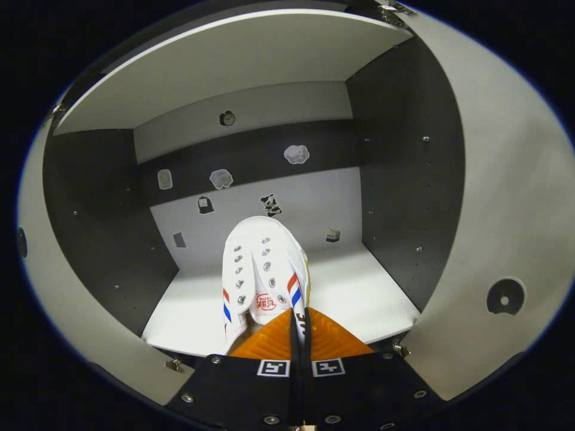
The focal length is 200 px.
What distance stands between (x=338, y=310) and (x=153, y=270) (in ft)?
1.226

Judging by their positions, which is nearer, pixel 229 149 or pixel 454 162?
pixel 454 162

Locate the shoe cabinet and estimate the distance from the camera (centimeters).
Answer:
[404, 179], 22.1 centimeters

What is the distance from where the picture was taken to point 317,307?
10.85 inches

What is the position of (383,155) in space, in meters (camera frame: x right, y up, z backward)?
(0.151, 0.110, -0.260)

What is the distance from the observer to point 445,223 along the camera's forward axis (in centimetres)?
15.3

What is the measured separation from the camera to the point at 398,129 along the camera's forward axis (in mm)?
199

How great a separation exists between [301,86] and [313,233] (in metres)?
0.360

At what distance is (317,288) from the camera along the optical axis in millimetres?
320

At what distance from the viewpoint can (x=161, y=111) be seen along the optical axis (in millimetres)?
253

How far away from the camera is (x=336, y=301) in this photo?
0.279 metres

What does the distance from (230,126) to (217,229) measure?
0.247 m

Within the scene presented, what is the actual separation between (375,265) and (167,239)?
1.557ft

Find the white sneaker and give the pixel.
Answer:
[263,275]

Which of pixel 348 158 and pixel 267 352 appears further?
pixel 348 158

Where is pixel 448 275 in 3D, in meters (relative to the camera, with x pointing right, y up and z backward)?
(0.171, -0.072, -0.137)

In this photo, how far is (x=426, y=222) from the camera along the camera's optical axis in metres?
0.188

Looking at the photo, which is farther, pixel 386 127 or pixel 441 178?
pixel 386 127

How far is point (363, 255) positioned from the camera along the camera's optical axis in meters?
0.389
